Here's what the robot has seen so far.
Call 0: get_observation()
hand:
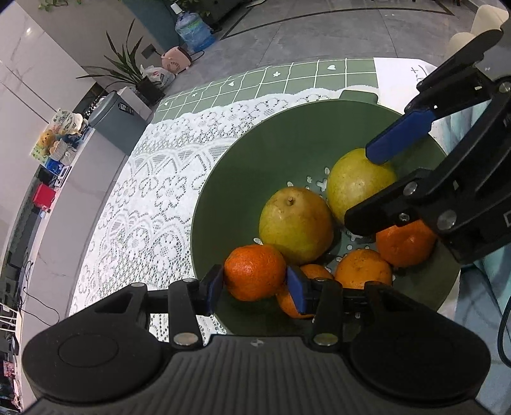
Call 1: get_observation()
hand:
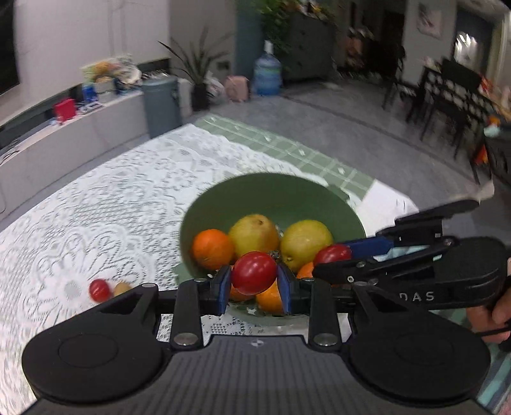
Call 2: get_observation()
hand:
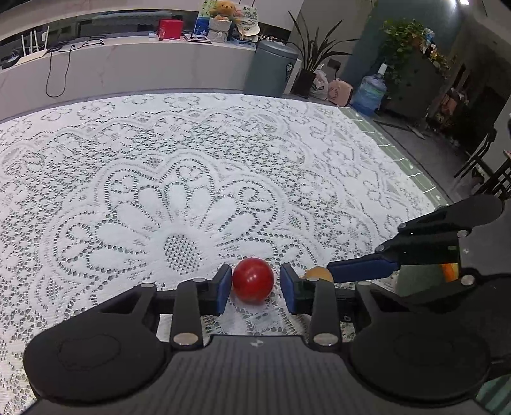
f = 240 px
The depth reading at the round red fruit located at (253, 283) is 0.154m.
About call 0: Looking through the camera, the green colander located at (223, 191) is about 0.195m away.
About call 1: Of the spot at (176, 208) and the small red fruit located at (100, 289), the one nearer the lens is the small red fruit located at (100, 289).
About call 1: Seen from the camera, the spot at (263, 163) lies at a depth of 0.477m.
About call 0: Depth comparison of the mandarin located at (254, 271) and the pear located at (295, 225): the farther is the pear.
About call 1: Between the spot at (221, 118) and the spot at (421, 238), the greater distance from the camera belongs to the spot at (221, 118).
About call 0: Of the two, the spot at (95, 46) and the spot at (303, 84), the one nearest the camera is the spot at (303, 84).
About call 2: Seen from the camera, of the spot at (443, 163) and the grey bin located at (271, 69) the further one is the spot at (443, 163).
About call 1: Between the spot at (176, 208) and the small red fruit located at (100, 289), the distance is 0.182m.
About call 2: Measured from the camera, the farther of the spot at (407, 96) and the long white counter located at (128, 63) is the spot at (407, 96).
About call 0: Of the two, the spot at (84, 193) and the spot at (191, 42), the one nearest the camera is the spot at (84, 193).
